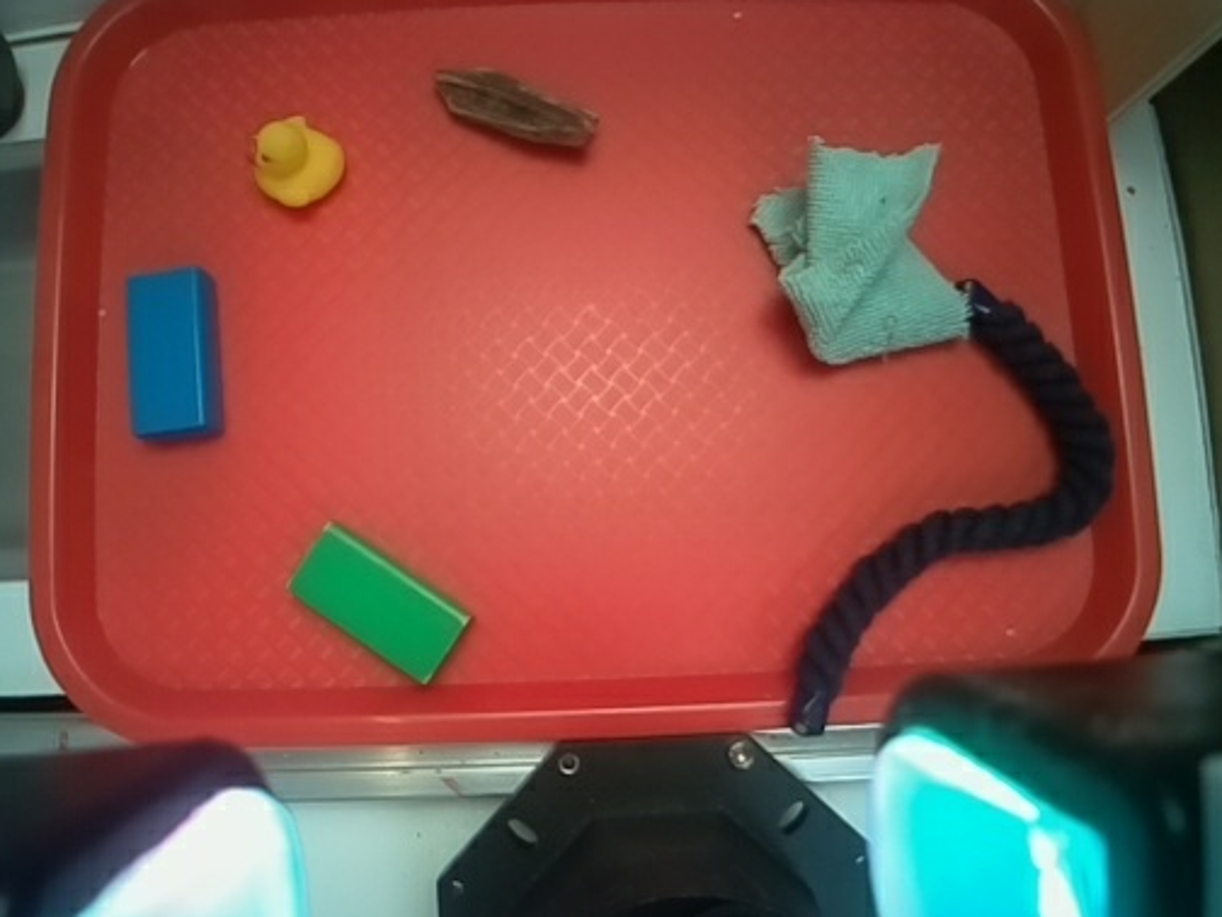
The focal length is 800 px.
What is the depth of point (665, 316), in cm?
30.8
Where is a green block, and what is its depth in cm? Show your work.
Location: (381, 600)
Endpoints: (306, 554), (450, 654)
Span in the image = sqrt((450 - 306)^2 + (654 - 554)^2) = 175 px
Real span ≈ 6.4 cm
Distance from the camera = focal length * real span / span in the image = 800 * 6.4 / 175 = 29.3 cm
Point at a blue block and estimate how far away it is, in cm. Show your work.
Location: (175, 355)
Endpoints: (168, 274), (178, 441)
Span in the image = sqrt((178 - 168)^2 + (441 - 274)^2) = 167 px
Real span ≈ 6.4 cm
Distance from the camera = focal length * real span / span in the image = 800 * 6.4 / 167 = 30.7 cm
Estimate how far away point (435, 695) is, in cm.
29.1
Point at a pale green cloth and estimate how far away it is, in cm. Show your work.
Location: (859, 255)
Endpoints: (840, 150), (877, 355)
Span in the image = sqrt((877 - 840)^2 + (355 - 150)^2) = 208 px
Real span ≈ 7.5 cm
Distance from the camera = focal length * real span / span in the image = 800 * 7.5 / 208 = 28.8 cm
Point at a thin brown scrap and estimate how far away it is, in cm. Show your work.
Location: (515, 107)
Endpoints: (434, 80), (594, 137)
Span in the image = sqrt((594 - 434)^2 + (137 - 80)^2) = 170 px
Real span ≈ 6.8 cm
Distance from the camera = focal length * real span / span in the image = 800 * 6.8 / 170 = 32.0 cm
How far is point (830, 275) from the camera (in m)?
0.289
